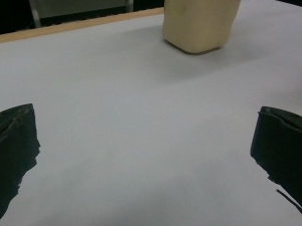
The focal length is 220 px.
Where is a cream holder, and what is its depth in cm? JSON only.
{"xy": [199, 17], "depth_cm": 28.0}
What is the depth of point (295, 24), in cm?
41.8
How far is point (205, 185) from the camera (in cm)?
16.1
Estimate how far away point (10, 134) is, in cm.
6.9
